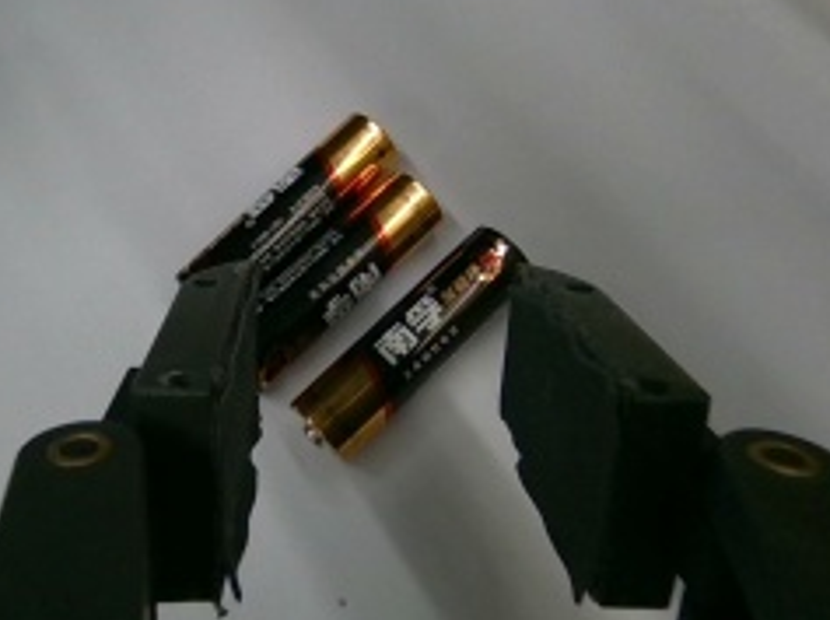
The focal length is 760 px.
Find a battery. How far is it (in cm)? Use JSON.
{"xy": [348, 408], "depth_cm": 13.3}
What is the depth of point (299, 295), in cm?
13.9
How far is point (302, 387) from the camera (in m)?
0.147
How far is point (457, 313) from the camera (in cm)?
13.7
